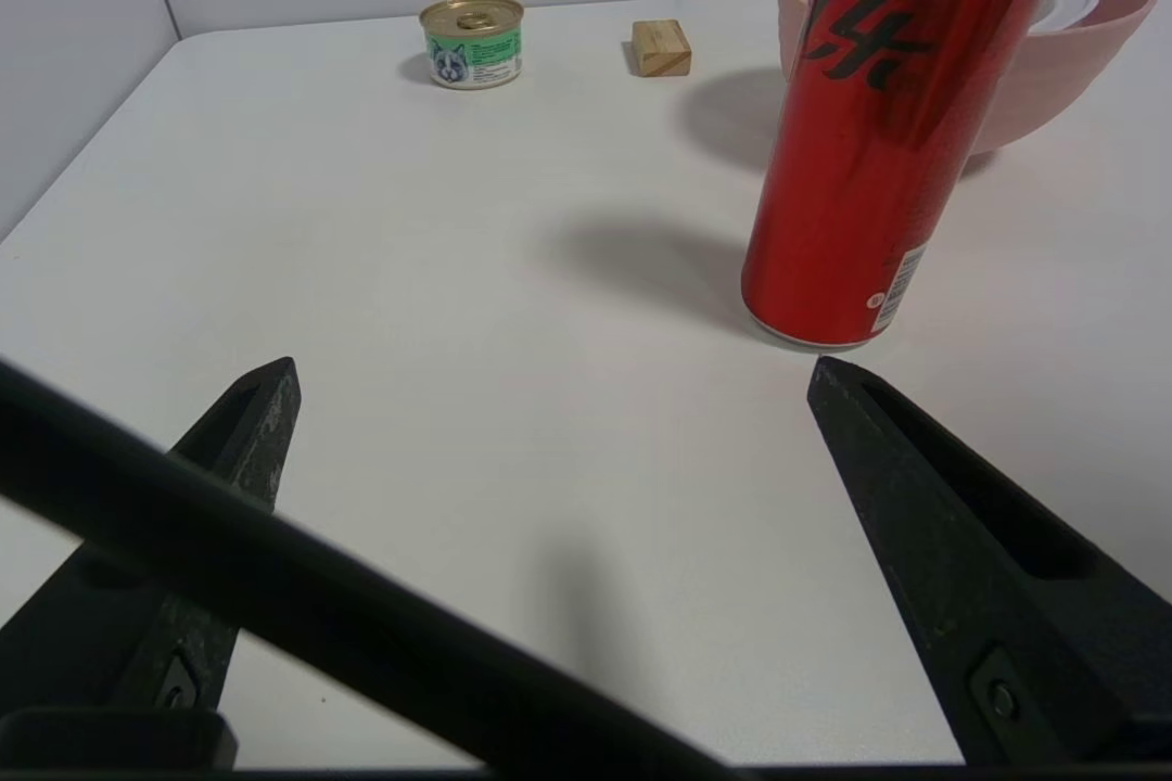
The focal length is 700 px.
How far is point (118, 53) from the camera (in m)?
0.473
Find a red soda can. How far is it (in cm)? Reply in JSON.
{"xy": [902, 63], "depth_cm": 18.4}
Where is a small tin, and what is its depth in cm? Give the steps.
Pixel: (482, 52)
Opposite edges: (427, 44), (521, 44)
Apparent size = 521 - 427 = 94 px
Actual size: about 5.8 cm
Distance = focal length * actual size / apparent size = 700 * 5.8 / 94 = 43.2 cm
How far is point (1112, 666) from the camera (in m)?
0.065
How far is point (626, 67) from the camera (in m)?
0.453
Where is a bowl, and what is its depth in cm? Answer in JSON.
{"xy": [1066, 55], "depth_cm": 27.1}
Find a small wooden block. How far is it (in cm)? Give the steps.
Pixel: (660, 41)
Opposite edges: (633, 49), (689, 47)
Apparent size = sqrt((689 - 633)^2 + (49 - 47)^2) = 56 px
Actual size: about 3.5 cm
Distance = focal length * actual size / apparent size = 700 * 3.5 / 56 = 43.8 cm
